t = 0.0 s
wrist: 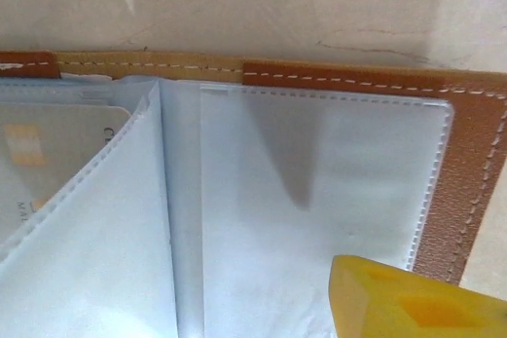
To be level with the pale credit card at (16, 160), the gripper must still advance 1.9cm.
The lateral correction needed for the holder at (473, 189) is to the right.
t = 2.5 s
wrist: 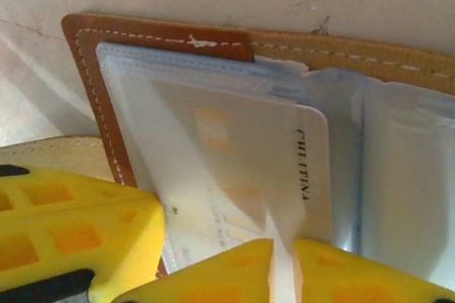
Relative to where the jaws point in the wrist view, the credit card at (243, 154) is 2.7cm up.
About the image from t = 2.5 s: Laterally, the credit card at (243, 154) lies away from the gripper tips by 0.9cm left.
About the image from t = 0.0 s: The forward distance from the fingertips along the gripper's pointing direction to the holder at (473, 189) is 1.6cm.
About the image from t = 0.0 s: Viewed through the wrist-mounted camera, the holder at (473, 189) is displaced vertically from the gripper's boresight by 1.4cm up.
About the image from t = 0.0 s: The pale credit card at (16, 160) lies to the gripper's left.
